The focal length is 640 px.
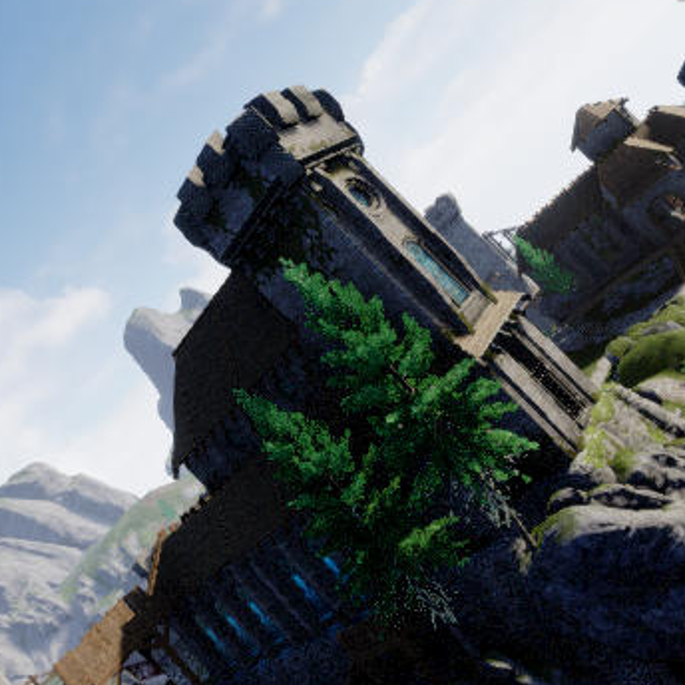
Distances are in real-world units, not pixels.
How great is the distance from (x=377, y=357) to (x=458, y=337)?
7.17 metres

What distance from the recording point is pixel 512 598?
26953 mm

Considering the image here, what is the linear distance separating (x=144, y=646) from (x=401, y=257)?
27.1 meters

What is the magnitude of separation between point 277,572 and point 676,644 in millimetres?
19120

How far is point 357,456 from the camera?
92.4 feet

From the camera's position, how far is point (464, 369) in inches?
832

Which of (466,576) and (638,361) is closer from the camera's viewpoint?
(466,576)

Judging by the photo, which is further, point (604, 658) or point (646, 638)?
point (604, 658)

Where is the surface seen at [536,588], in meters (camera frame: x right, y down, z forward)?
(6.56, 8.24, 23.23)

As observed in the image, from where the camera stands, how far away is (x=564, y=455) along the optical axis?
2712 centimetres

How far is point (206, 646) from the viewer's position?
42677 millimetres

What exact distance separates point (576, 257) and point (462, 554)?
4558 cm

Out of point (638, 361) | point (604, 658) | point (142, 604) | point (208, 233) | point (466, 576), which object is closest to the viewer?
point (604, 658)

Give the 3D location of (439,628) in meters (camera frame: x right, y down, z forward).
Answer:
(4.23, 12.62, 30.44)

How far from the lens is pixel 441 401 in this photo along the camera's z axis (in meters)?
22.1

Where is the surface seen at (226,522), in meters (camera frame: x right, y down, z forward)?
(-6.63, 9.93, 36.72)

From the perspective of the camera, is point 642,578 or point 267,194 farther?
point 267,194

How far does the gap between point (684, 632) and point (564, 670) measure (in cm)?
505

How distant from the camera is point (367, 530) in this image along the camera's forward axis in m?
25.1

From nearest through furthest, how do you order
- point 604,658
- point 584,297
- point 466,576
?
point 604,658
point 466,576
point 584,297

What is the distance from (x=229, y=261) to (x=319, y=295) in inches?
386

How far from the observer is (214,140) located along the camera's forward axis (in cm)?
2766

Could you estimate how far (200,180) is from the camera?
95.3ft
